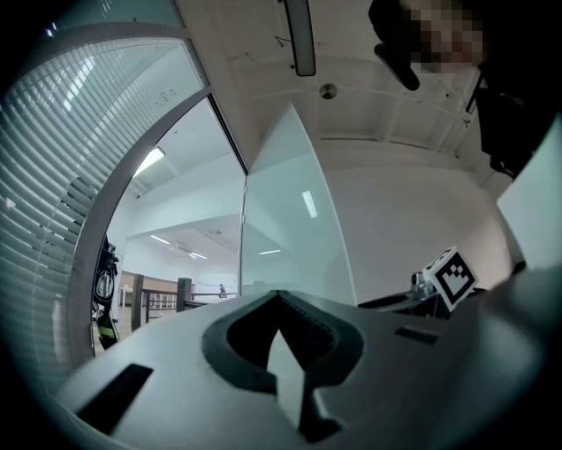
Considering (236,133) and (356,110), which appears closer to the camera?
(236,133)

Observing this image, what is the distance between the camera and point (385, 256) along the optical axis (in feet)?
3.55

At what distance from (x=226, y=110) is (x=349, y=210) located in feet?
4.95

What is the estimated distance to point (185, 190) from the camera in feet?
7.30

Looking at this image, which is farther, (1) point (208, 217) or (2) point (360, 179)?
(1) point (208, 217)

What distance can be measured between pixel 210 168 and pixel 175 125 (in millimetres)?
1049

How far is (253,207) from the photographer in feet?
3.46

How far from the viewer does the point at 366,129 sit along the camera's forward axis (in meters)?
2.00

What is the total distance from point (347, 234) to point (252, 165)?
1.22m

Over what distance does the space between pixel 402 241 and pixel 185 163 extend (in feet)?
12.59

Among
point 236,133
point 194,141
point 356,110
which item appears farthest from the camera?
point 194,141

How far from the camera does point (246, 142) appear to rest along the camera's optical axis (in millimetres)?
1328

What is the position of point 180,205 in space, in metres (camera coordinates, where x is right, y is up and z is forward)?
(-1.818, 0.355, 2.071)

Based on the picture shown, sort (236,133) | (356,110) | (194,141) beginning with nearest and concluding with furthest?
(236,133), (356,110), (194,141)

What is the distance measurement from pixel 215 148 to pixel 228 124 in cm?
171.4

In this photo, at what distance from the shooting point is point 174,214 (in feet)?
6.61

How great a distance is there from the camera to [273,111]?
182.9 cm

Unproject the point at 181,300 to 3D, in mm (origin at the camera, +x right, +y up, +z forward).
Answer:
(-1264, -960, 1328)

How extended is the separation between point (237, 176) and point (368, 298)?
7.744ft

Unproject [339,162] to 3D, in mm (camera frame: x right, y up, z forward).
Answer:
(916, 979, 1868)

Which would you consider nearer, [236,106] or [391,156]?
[236,106]

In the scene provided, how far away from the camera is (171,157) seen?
2137 mm

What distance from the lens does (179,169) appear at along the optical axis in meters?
2.43
